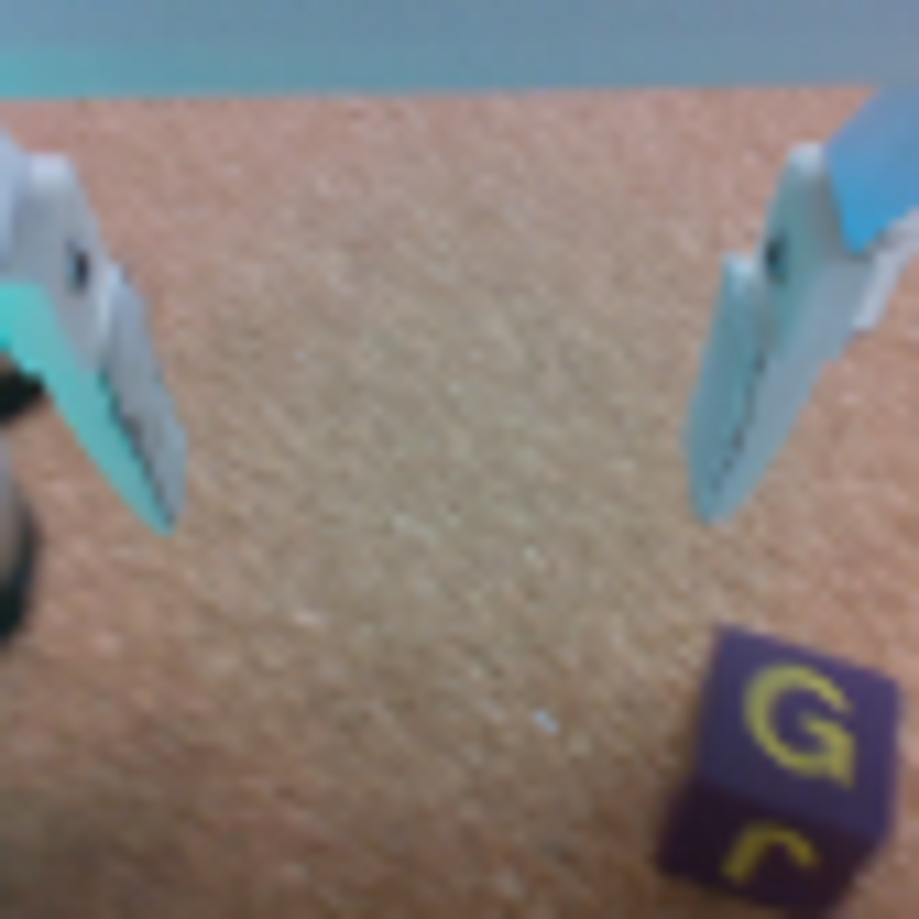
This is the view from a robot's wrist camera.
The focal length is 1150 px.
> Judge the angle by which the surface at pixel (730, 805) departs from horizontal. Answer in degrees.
87
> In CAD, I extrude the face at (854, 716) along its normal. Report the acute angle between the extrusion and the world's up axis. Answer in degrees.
1
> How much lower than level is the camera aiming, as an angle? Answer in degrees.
48
